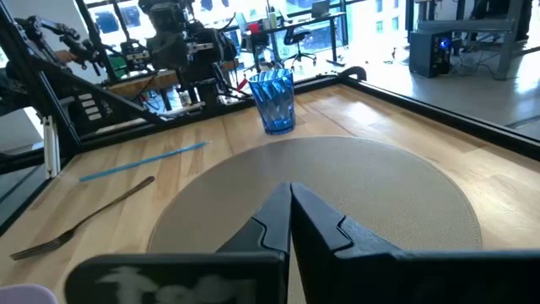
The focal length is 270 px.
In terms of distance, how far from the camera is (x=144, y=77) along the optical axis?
1659 mm

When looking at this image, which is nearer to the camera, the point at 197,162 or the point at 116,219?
the point at 116,219

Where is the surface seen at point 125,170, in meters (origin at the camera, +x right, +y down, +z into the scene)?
(-0.286, 0.042, 0.544)

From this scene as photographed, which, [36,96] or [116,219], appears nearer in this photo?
[116,219]

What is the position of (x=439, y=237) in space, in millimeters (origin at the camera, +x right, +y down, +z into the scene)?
(164, 85, 261)

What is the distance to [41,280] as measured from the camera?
0.314 m

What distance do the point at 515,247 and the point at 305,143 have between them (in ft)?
1.030

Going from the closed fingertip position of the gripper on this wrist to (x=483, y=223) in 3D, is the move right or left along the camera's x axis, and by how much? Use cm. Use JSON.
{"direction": "right", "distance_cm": 20.1}

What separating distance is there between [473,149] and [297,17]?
4639 mm

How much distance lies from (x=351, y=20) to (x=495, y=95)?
9.615 feet

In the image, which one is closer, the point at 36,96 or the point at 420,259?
the point at 420,259

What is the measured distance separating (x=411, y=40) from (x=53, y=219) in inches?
150.16

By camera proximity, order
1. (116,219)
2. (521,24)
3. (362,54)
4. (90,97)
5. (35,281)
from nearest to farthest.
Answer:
(35,281) → (116,219) → (90,97) → (521,24) → (362,54)

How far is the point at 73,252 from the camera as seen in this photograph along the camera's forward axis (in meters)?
0.348

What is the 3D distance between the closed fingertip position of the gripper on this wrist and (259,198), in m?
0.272

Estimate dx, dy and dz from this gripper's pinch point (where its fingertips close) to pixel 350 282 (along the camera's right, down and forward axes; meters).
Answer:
(0.004, 0.006, -0.060)

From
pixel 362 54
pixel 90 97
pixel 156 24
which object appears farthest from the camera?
pixel 362 54

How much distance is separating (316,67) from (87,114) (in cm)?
412.5

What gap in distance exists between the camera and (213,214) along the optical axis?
1.185ft

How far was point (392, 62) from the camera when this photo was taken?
13.109ft

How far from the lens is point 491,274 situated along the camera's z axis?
0.034 m

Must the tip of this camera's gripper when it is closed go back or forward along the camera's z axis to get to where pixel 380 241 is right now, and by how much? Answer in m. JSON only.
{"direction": "back", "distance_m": 0.047}

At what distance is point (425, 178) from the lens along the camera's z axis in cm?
34.1

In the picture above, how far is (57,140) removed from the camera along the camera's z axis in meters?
0.627

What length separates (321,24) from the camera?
4566 mm

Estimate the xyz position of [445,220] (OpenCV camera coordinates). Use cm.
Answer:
(18.1, 7.3, 27.7)

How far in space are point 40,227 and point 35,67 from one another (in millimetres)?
377
